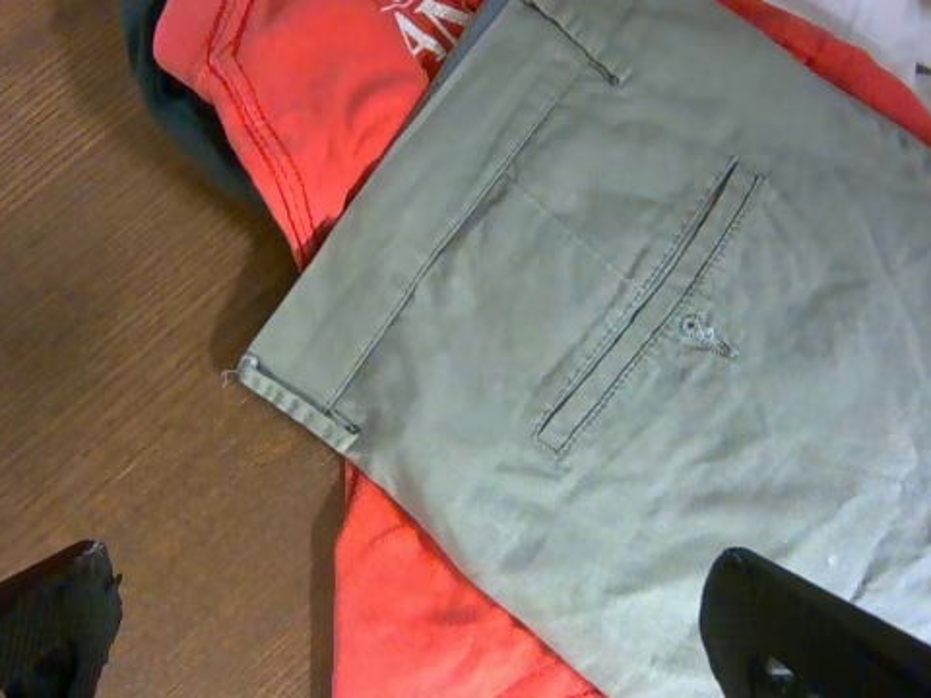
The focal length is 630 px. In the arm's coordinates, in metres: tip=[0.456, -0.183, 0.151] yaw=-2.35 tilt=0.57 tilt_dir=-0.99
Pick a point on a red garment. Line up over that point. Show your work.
Red garment: at (280, 97)
Going straight down, the gripper lands at: (360, 485)
Error right in the image ≈ -0.031 m
Error up in the image ≈ 0.131 m
Image right, in the arm's axes = (cos(yaw), sin(yaw)) = (cos(-2.35), sin(-2.35)) = (-0.703, -0.711)
Image up, in the arm's axes = (-sin(yaw), cos(yaw)) = (0.711, -0.703)
Move = error right × image right + error up × image up = -0.031 × (-0.703, -0.711) + 0.131 × (0.711, -0.703) = (0.115, -0.070) m
Goal = tip + move = (0.456, -0.183) + (0.115, -0.070) = (0.571, -0.253) m
Distance to move = √(0.115² + (-0.070)²) = 0.135 m
Already lined up (within 0.02 m)? 0.135 ≥ 0.02, so no
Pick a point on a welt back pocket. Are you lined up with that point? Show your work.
Welt back pocket: at (646, 309)
Going straight down, the gripper lands at: (360, 485)
Error right in the image ≈ 0.106 m
Error up in the image ≈ 0.068 m
Image right, in the arm's axes = (cos(yaw), sin(yaw)) = (cos(-2.35), sin(-2.35)) = (-0.703, -0.711)
Image up, in the arm's axes = (-sin(yaw), cos(yaw)) = (0.711, -0.703)
Move = error right × image right + error up × image up = 0.106 × (-0.703, -0.711) + 0.068 × (0.711, -0.703) = (-0.026, -0.123) m
Goal = tip + move = (0.456, -0.183) + (-0.026, -0.123) = (0.430, -0.306) m
Distance to move = √((-0.026)² + (-0.123)²) = 0.126 m
Lined up (within 0.02 m)? 0.126 ≥ 0.02, so no
